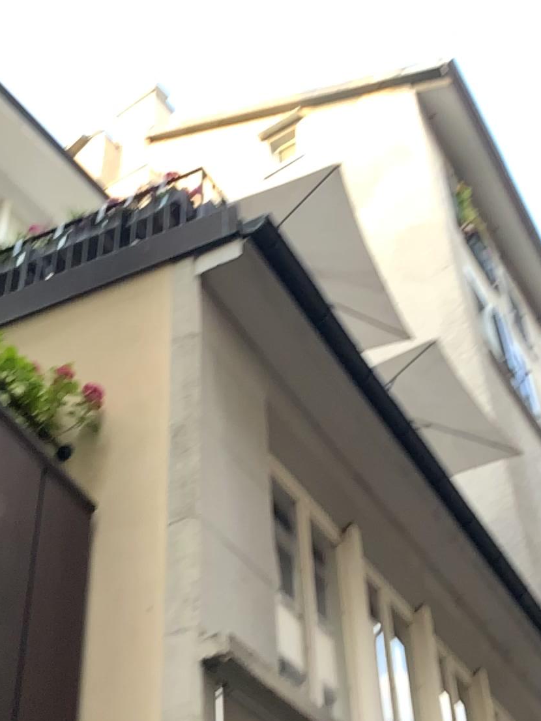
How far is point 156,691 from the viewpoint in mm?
3907

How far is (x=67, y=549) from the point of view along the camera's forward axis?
436cm

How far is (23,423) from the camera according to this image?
4.65 meters

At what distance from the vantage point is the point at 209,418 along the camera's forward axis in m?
4.86

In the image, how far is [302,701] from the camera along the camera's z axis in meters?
4.53

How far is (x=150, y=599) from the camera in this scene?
165 inches

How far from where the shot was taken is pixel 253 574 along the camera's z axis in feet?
15.7
